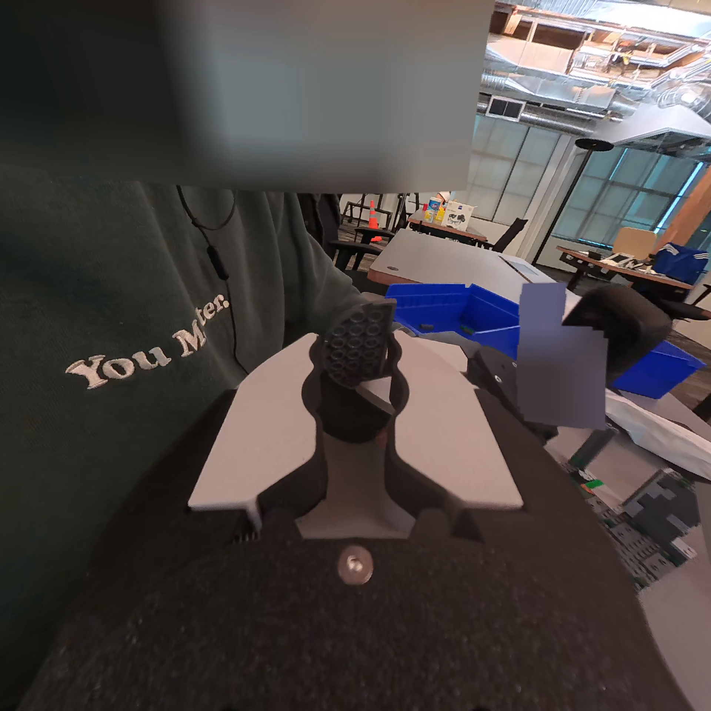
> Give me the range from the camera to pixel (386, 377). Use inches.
6.5 in.
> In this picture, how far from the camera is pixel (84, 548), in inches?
5.9 in.
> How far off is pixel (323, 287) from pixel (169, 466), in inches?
13.9 in.
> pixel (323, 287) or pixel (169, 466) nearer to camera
Pixel (169, 466).
